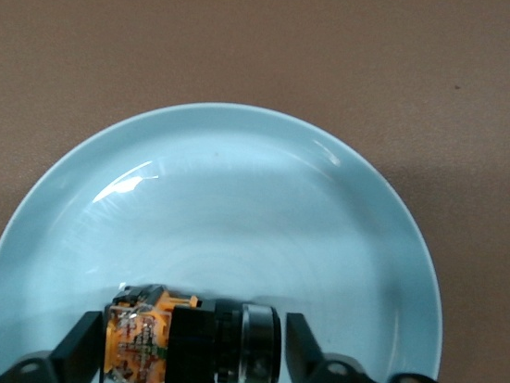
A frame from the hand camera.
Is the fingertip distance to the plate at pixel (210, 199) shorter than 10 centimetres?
yes
